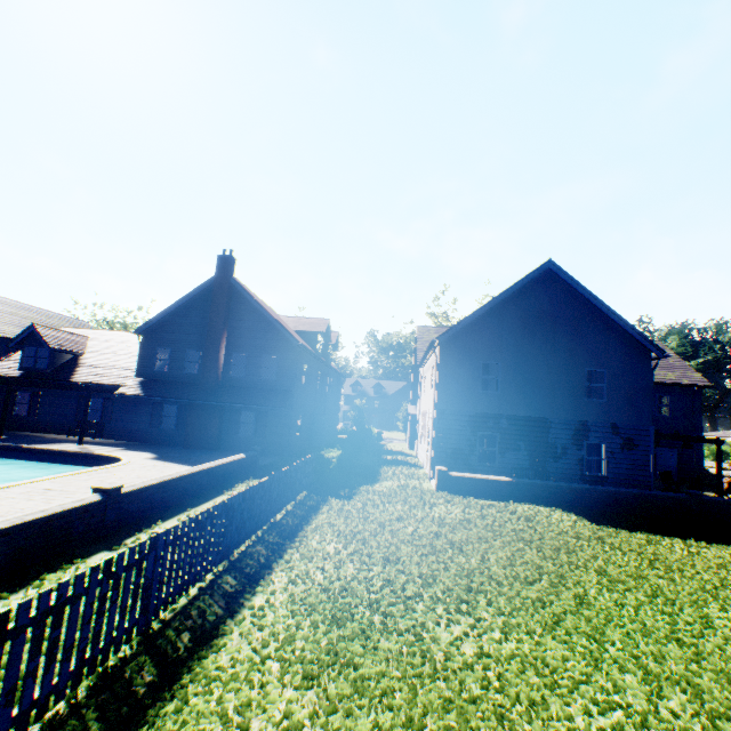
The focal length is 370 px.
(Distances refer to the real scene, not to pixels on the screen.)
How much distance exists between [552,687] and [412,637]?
1.79m

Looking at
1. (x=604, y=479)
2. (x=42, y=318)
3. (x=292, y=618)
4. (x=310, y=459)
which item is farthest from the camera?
(x=42, y=318)

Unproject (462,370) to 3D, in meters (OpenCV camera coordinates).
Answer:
(4.85, 0.26, 18.36)

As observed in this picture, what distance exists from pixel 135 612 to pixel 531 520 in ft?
37.4

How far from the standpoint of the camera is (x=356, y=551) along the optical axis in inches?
324

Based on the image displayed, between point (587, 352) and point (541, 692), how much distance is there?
16933 mm

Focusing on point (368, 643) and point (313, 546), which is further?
point (313, 546)

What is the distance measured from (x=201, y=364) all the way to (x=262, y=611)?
19912 mm

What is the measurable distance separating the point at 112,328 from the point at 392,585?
272 feet

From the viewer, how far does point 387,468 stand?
20.3m

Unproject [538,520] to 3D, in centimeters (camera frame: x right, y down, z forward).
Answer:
(574, 513, 1212)

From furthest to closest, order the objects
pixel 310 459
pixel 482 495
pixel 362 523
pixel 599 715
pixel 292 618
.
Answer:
pixel 482 495
pixel 310 459
pixel 362 523
pixel 292 618
pixel 599 715

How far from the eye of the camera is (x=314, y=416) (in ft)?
96.3

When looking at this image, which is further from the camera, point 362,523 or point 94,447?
point 94,447

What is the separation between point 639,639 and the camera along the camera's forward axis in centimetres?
568

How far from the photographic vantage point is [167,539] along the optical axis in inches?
205

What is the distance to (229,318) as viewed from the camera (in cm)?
2333

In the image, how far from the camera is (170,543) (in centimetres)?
529

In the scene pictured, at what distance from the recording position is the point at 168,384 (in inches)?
895

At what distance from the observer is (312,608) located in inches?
226

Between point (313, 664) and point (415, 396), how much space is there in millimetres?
28737

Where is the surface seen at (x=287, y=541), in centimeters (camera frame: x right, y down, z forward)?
(-179, 403, 834)

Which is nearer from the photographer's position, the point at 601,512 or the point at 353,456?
the point at 601,512
